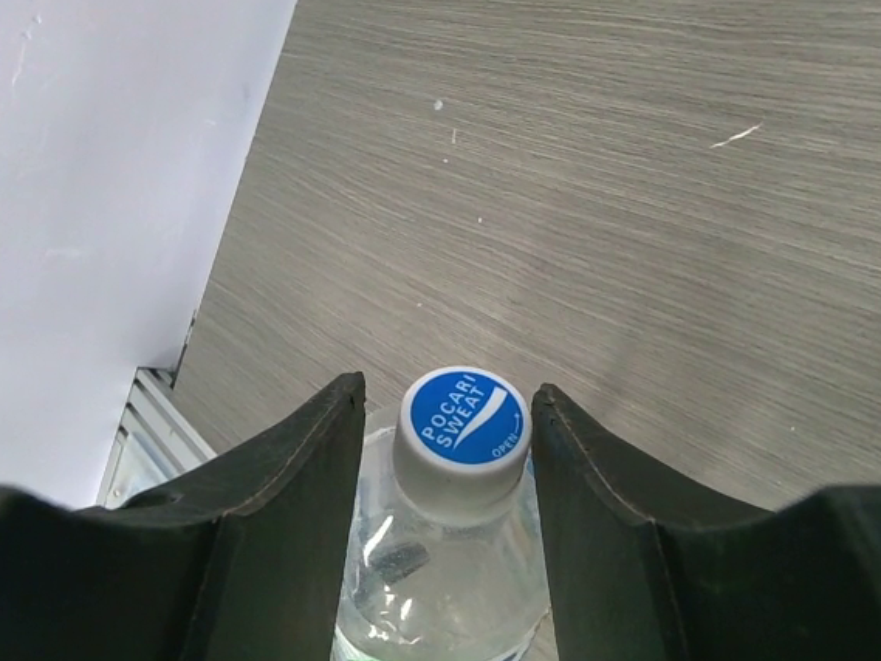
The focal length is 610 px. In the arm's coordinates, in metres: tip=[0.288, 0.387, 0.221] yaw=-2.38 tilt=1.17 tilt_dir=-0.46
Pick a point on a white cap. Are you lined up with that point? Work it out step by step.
White cap: pixel (462, 420)
Where the gripper would land, going straight down: (444, 394)
Error right in the picture ~ 0.014 m
Error up in the picture ~ -0.006 m
Picture right, in the arm's axes = (cos(yaw), sin(yaw)) = (cos(-2.38), sin(-2.38)) = (-0.724, -0.690)
Picture up, in the arm's axes = (-sin(yaw), cos(yaw)) = (0.690, -0.724)
Move = error right * picture right + error up * picture up = 0.014 * (-0.724, -0.690) + (-0.006) * (0.690, -0.724) = (-0.014, -0.005) m
Goal = tip + move = (0.288, 0.387) + (-0.014, -0.005) = (0.274, 0.382) m
Length of the move = sqrt((-0.014)**2 + (-0.005)**2) = 0.015 m
Lined up (within 0.02 m)? 0.015 < 0.02, so yes
